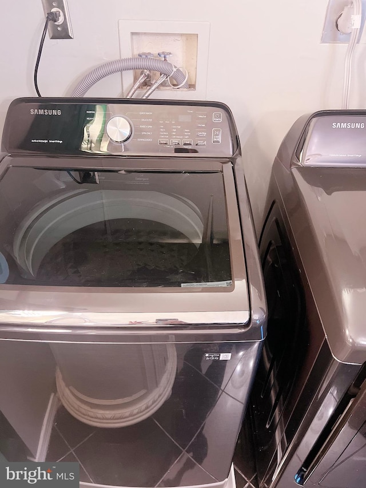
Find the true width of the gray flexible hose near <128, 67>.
0.03 meters.
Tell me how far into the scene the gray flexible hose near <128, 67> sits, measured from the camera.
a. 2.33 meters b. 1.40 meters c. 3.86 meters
b.
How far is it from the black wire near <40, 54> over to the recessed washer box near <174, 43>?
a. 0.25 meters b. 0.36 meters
b.
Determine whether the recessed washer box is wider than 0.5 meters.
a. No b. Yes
a.
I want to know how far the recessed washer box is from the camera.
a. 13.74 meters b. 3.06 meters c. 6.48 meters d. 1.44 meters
d.
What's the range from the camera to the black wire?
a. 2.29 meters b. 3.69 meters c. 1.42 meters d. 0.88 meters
c.
